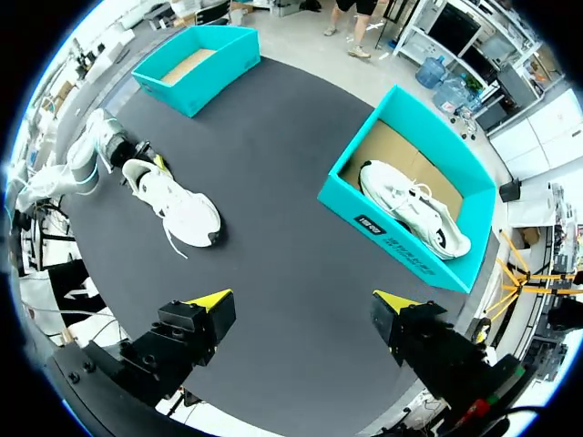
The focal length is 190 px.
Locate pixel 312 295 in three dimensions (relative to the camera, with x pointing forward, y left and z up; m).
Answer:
(0.379, -0.018, -0.148)

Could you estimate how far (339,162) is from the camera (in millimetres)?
270

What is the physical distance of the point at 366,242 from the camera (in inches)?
15.71

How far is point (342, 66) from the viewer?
140.8 cm

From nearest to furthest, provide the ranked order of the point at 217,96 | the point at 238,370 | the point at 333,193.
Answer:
the point at 333,193 → the point at 238,370 → the point at 217,96

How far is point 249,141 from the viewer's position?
408 millimetres

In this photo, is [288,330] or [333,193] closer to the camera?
[333,193]

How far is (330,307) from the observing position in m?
0.378

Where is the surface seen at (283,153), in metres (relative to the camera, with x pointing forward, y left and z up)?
(0.410, 0.046, 0.160)

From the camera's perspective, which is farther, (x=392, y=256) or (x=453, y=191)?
(x=453, y=191)

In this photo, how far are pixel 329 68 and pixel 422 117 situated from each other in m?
1.647

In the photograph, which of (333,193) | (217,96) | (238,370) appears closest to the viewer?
(333,193)

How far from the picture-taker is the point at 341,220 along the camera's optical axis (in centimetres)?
40.1

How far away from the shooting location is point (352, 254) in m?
0.394

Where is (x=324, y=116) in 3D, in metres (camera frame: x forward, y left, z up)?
(0.430, -0.052, 0.275)

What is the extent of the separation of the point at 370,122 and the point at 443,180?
319mm

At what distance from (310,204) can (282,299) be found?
206 mm

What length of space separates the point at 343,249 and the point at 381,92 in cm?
175.9

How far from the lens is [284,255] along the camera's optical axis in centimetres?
38.4

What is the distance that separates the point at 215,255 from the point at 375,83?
1.983 metres

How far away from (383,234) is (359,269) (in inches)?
4.06

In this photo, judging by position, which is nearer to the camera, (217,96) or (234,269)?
(234,269)

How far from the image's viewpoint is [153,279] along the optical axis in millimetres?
353
